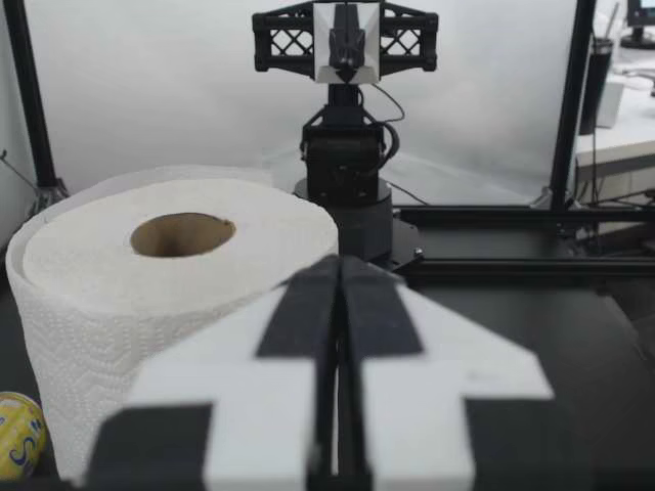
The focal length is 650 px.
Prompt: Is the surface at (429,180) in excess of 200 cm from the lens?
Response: No

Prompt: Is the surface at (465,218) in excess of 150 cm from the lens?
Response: No

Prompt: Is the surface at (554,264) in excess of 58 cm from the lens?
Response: Yes

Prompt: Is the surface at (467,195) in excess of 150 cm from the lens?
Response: No

